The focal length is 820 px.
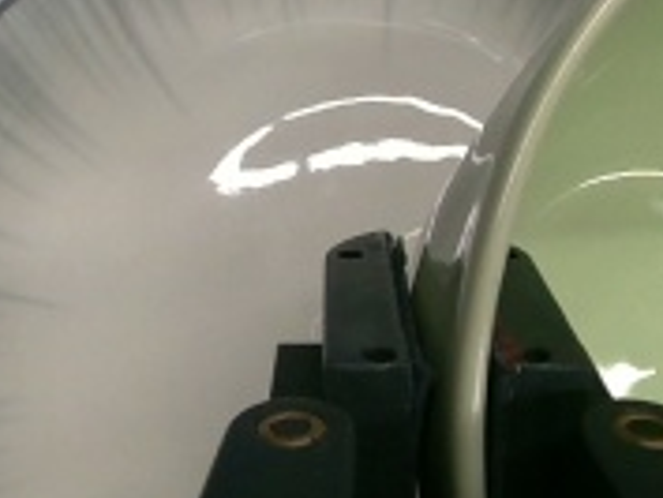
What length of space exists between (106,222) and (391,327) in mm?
86

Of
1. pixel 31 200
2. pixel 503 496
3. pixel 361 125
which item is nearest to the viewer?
pixel 503 496

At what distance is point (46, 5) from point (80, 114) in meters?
0.02

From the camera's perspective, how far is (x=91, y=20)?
0.480 ft

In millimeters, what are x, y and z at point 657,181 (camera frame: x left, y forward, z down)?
(-63, 158, -13)

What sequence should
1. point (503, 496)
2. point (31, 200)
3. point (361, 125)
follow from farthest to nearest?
point (361, 125), point (31, 200), point (503, 496)

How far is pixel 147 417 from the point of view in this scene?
0.499 feet

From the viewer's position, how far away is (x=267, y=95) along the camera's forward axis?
0.17m

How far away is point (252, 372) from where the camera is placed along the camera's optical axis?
0.16 m

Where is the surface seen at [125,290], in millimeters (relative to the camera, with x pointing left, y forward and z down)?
(39, 154, 8)

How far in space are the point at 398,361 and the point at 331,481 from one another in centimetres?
1.6

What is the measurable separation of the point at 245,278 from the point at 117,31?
0.170ft

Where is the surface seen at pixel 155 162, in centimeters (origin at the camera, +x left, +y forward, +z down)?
(3.4, 15.7, -1.7)

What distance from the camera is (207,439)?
15.5cm

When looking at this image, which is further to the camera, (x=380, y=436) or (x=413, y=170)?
(x=413, y=170)

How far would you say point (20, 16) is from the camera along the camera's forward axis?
137mm

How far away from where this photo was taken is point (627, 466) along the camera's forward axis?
0.07 metres

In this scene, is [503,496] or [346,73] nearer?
[503,496]

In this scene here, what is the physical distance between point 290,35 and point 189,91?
24 millimetres

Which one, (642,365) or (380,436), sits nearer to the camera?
(380,436)

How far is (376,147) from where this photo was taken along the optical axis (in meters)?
0.17

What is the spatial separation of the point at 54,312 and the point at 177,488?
0.04 meters

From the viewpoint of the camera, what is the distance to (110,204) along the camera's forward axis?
0.505 feet
